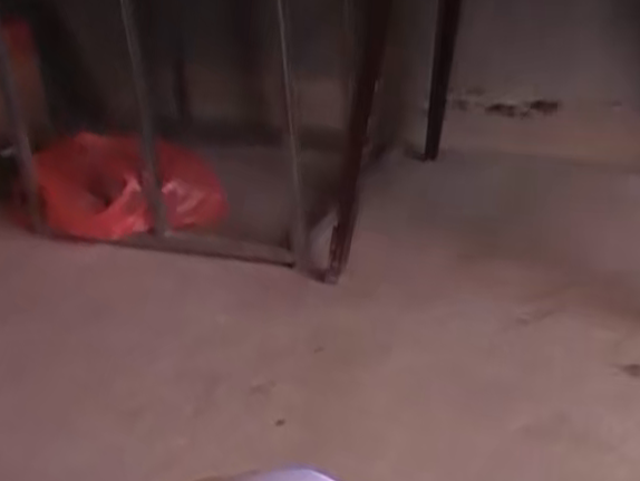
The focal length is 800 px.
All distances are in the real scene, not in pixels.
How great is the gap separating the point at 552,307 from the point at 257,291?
1.693 ft

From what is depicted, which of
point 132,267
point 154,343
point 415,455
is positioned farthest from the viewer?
point 132,267

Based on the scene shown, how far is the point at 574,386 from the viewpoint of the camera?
3.827 ft

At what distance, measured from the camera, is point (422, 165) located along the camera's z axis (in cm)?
189.1

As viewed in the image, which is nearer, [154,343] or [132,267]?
[154,343]

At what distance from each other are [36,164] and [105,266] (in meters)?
0.296

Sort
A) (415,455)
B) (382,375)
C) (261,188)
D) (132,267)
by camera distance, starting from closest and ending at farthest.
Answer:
(415,455), (382,375), (132,267), (261,188)

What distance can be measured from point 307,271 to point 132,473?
53.0 cm

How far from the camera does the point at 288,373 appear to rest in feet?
4.001

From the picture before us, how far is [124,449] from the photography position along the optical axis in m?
1.108

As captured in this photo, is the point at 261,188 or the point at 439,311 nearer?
the point at 439,311

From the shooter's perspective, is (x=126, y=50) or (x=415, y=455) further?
(x=126, y=50)

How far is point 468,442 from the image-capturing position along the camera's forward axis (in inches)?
42.13

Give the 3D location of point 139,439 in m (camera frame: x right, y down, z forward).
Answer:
(-0.253, 0.279, 1.131)

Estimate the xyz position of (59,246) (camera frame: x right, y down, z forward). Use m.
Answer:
(-0.514, 0.011, 1.596)

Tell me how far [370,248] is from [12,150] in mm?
796

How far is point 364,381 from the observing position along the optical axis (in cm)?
119.5

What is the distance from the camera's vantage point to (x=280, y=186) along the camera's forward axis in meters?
1.691

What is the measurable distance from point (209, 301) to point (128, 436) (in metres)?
0.339

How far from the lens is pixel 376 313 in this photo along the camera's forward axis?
136.4 centimetres

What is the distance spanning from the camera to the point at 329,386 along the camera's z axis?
118.1 centimetres

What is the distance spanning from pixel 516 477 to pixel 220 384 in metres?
0.469

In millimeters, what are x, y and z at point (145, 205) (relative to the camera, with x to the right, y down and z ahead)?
(-330, -65, 1522)
